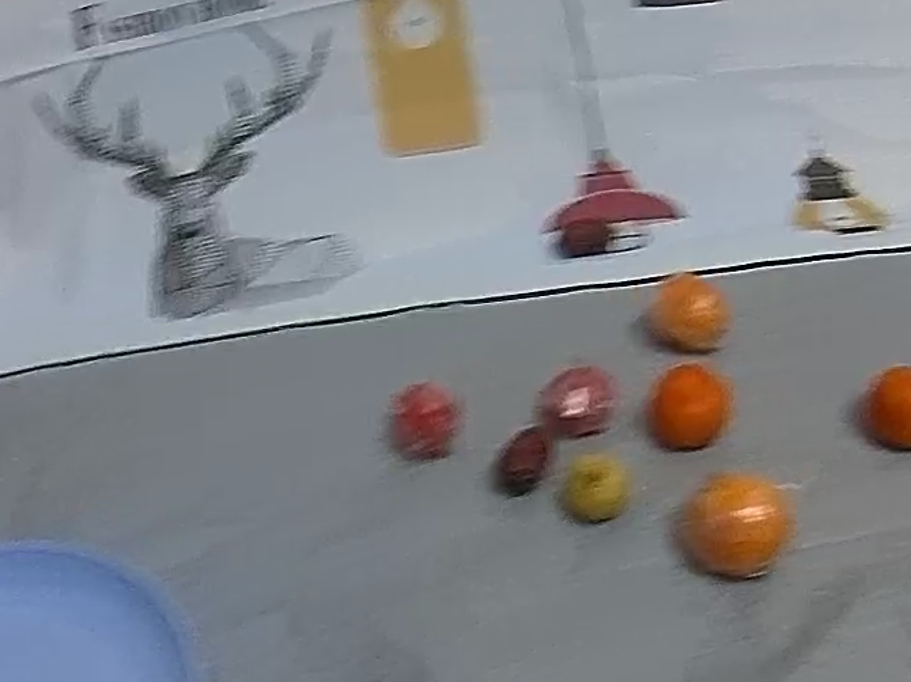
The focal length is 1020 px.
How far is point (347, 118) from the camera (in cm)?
60.8
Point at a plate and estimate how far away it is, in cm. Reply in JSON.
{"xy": [155, 636], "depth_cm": 36.7}
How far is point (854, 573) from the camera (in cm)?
36.0
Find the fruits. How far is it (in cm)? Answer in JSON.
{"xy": [690, 402], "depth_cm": 42.8}
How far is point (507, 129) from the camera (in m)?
0.599
